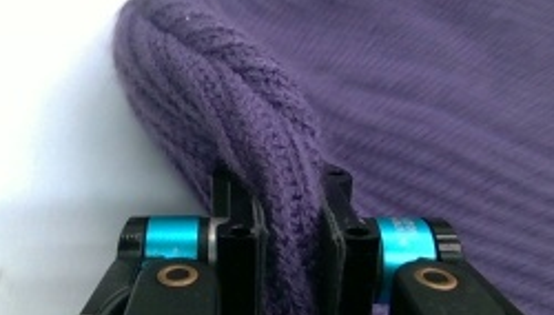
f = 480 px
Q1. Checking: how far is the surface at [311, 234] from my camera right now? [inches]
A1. Looks like 3.5 inches.

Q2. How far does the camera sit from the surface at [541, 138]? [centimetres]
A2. Looks like 15.7 centimetres.

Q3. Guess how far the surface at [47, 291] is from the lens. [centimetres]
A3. It's about 11.6 centimetres away.

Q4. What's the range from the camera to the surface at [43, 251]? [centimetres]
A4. It's about 12.1 centimetres away.

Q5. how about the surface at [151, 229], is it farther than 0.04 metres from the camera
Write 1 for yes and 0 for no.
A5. 1

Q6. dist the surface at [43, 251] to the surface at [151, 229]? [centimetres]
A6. approx 5.9 centimetres

